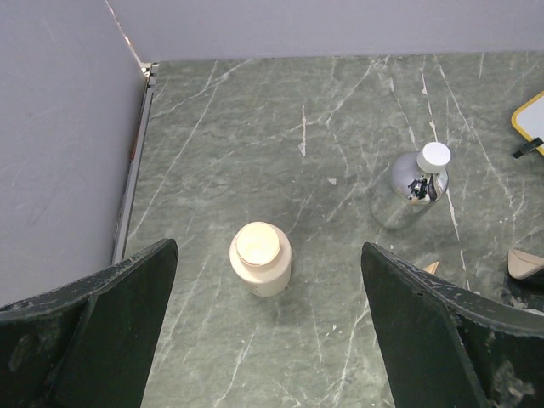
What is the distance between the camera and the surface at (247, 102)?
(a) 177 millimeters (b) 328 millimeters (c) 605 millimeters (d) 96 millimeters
c
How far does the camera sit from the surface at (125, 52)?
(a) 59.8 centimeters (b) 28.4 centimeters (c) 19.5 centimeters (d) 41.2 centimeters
a
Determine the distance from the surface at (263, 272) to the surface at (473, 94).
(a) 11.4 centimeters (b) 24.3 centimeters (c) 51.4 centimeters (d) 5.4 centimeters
c
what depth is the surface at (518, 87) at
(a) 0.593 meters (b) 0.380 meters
a
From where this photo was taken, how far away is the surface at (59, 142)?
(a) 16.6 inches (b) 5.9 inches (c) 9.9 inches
a
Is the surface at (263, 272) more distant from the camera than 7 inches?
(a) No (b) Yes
b
